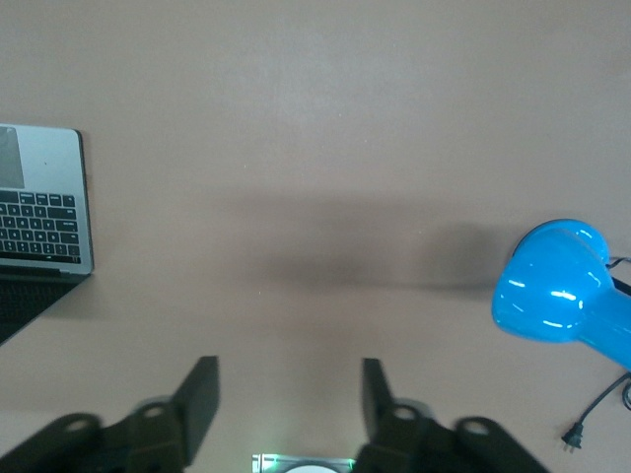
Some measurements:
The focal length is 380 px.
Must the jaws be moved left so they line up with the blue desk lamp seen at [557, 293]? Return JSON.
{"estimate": false}
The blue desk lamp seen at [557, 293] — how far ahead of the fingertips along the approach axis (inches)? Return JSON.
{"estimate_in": 6.2}
